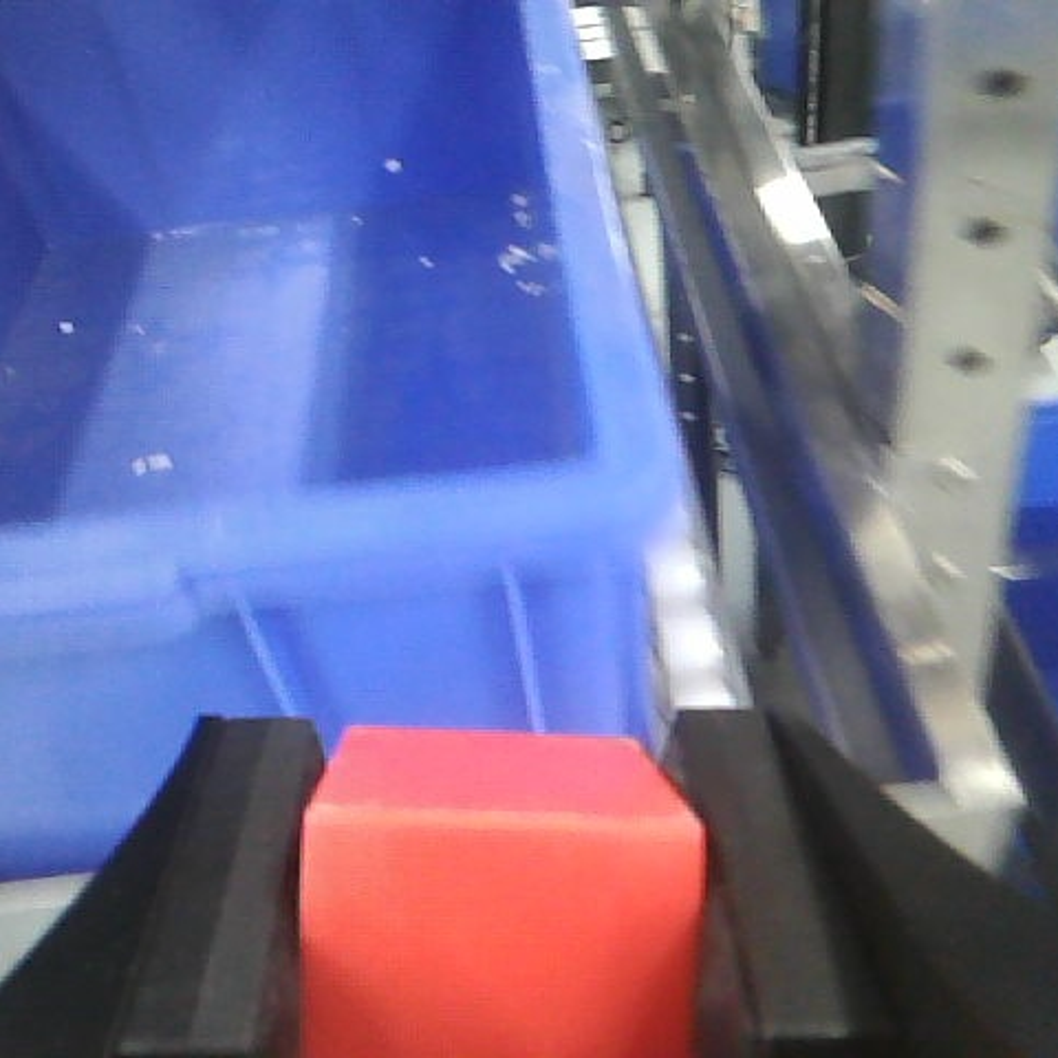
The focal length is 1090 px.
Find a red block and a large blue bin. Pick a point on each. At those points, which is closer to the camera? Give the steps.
Red block: pixel (503, 882), depth ≈ 8.6 cm
Large blue bin: pixel (223, 384), depth ≈ 59.2 cm
Comparison: 8.6 < 59.2
Answer: red block
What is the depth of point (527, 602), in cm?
27.4
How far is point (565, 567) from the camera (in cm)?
25.9
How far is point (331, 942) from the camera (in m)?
0.082
